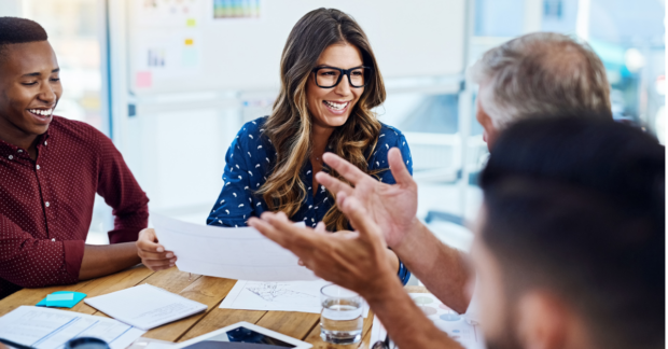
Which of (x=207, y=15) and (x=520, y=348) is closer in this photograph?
(x=520, y=348)

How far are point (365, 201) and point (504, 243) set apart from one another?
0.53 meters

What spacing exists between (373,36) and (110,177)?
6.72 feet

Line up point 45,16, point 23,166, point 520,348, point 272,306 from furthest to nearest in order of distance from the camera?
point 45,16
point 23,166
point 272,306
point 520,348

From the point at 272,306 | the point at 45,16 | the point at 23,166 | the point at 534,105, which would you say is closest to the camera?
the point at 534,105

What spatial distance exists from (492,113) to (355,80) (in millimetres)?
844

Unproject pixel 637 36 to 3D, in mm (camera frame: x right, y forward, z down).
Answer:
(2641, 5156, -1206)

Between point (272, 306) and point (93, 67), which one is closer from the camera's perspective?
point (272, 306)

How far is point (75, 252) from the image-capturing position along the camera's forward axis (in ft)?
4.73

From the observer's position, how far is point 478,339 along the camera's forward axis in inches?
44.8

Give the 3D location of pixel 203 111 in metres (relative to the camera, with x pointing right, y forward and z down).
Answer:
(-0.71, 3.19, -0.34)

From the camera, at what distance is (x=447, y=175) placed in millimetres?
4078

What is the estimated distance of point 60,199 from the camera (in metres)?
1.75

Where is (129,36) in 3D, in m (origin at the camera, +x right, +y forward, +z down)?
(-0.99, 2.88, -0.67)

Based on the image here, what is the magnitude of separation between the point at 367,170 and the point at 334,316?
0.82m

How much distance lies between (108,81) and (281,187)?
1540mm

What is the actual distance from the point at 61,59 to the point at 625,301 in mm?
2962

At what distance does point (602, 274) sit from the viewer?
2.01 feet

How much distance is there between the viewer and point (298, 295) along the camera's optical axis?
1343 millimetres

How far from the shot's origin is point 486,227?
0.70 meters

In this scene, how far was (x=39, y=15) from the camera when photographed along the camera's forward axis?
2791 mm

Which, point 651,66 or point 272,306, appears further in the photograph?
point 651,66

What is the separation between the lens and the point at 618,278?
0.61 m
